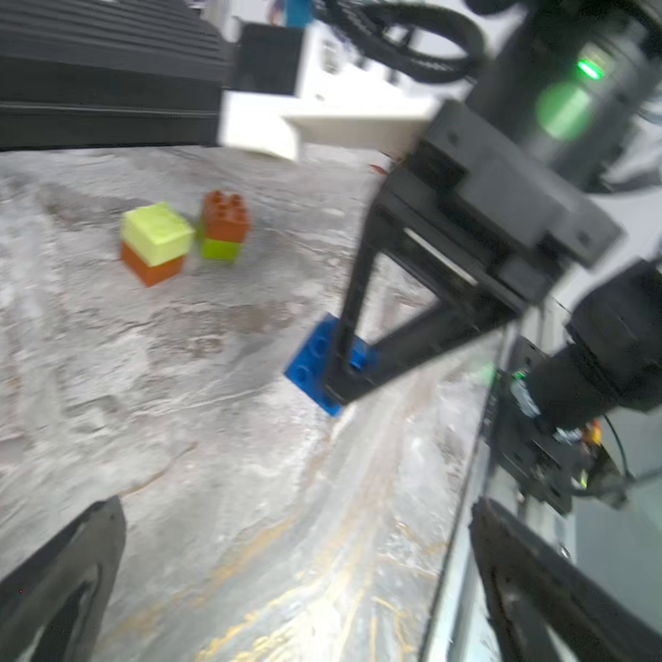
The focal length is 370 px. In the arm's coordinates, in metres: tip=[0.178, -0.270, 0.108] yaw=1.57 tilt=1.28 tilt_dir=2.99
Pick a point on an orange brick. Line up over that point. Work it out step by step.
Orange brick: pixel (152, 274)
Going straight down, the gripper lands at: (190, 595)
Error right in the image ≈ -0.061 m
Error up in the image ≈ 0.158 m
Image right, in the arm's axes = (cos(yaw), sin(yaw)) = (cos(1.57), sin(1.57)) = (0.001, 1.000)
Image up, in the arm's axes = (-sin(yaw), cos(yaw)) = (-1.000, 0.001)
Move = error right × image right + error up × image up = -0.061 × (0.001, 1.000) + 0.158 × (-1.000, 0.001) = (-0.158, -0.061) m
Target = tip + move = (0.178, -0.270) + (-0.158, -0.061) = (0.020, -0.331) m
Distance to move = √((-0.158)² + (-0.061)²) = 0.169 m
Lined up before the move (within 0.02 m)? 0.169 ≥ 0.02, so no
